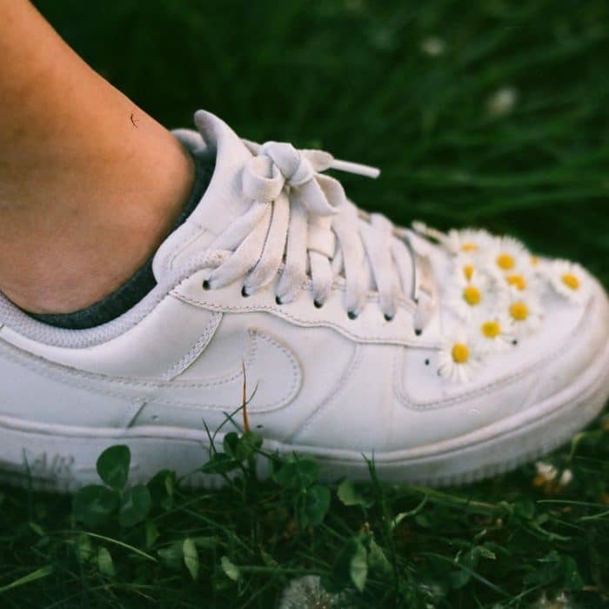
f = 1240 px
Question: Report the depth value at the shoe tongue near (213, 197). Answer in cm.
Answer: Roughly 47.5 cm.

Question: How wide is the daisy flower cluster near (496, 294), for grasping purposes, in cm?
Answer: roughly 6.5 cm

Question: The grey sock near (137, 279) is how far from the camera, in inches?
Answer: Somewhere near 18.9 in.

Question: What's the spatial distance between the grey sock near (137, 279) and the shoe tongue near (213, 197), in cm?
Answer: It comes to 4.3 cm.

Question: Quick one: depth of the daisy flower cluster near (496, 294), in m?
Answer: Somewhere near 0.544 m.

